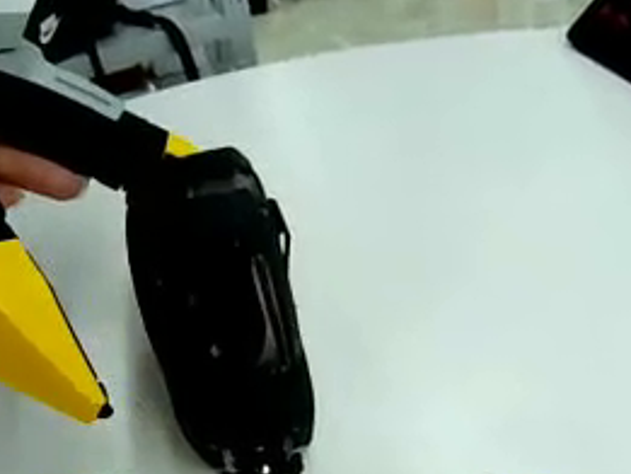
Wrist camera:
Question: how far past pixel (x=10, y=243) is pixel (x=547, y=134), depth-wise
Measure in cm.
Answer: 21.4 centimeters

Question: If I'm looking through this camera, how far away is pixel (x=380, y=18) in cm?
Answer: 296.7 centimeters

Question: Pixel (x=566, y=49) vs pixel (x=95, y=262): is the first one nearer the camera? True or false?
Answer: false

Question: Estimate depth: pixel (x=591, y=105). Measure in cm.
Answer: 35.2 centimeters

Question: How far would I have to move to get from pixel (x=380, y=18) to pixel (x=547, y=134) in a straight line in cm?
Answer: 295.4 centimeters

